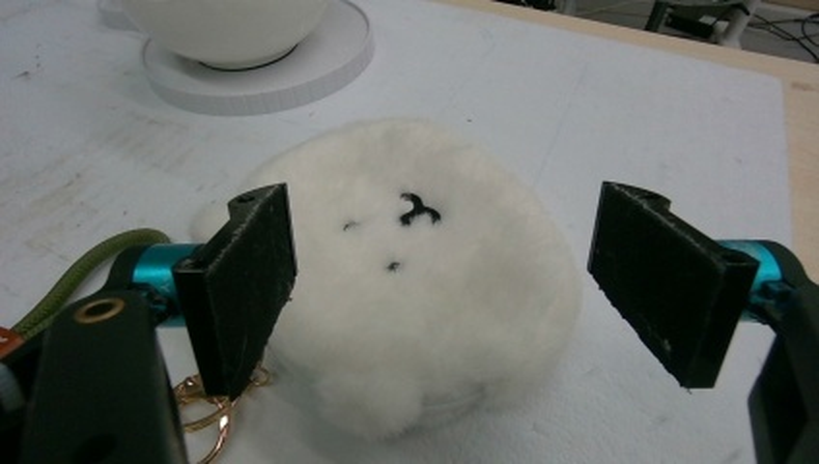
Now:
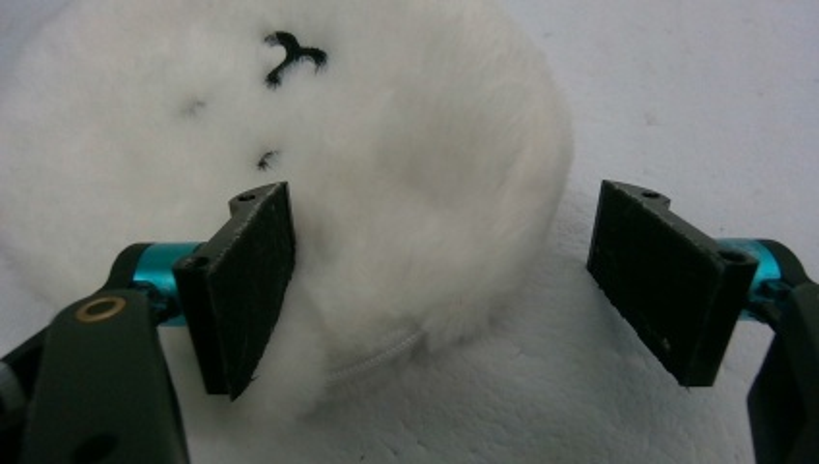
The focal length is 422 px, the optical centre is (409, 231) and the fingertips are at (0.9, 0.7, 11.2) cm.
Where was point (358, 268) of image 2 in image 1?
[453, 346]
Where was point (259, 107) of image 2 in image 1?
[395, 234]
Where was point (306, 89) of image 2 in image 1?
[425, 231]
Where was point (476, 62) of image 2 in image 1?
[533, 243]
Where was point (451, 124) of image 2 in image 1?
[514, 274]
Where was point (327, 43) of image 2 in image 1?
[442, 209]
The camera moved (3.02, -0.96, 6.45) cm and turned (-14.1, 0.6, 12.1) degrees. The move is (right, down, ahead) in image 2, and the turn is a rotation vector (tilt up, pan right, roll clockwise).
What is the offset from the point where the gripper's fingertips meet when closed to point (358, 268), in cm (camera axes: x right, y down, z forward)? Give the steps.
Same point in image 1: (453, 346)
Lens distortion: small
Without the rotation = (453, 346) rotated by (14.1, -0.6, -12.1) degrees = (459, 229)
Disparity in x = 459 − 358 = 101 px
Pixels from centre = 459 − 409 = 50 px
Depth = (focal length × move right − pixels from centre × move ahead) ÷ disparity = (422 × 3.02 − 50 × 6.45) ÷ 101 = (1274.44 − 322.5) ÷ 101 = 951.94 ÷ 101 = 9.4 cm
Right of the camera = (x − centre x) × depth ÷ focal length = (358 − 409) × 9.4 ÷ 422 = -1.1 cm
Down from the camera = (y − centre y) × depth ÷ focal length = (268 − 231) × 9.4 ÷ 422 = 0.8 cm
Offset = (right, down, depth) − fingertips = (-1.1, 0.8, 9.4) − (0.9, 0.7, 11.2) = (-2.0, 0.1, -1.8) cm
Between the fingers? maybe
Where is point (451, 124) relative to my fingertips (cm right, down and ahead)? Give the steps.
Same point in image 1: (514, 274)
Lens distortion: small
Without the rotation = (514, 274) rotated by (14.1, -0.6, -12.1) degrees = (506, 147)
Disparity in x = 506 − 451 = 55 px
Pixels from centre = 506 − 409 = 97 px
Depth = (focal length × move right − pixels from centre × move ahead) ÷ disparity = (422 × 3.02 − 97 × 6.45) ÷ 55 = (1274.44 − 625.65) ÷ 55 = 648.79 ÷ 55 = 11.8 cm
Right of the camera = (x − centre x) × depth ÷ focal length = (451 − 409) × 11.8 ÷ 422 = 1.2 cm
Down from the camera = (y − centre y) × depth ÷ focal length = (124 − 231) × 11.8 ÷ 422 = -3.0 cm
Offset = (right, down, depth) − fingertips = (1.2, -3.0, 11.8) − (0.9, 0.7, 11.2) = (0.3, -3.7, 0.6) cm
Between the fingers? no
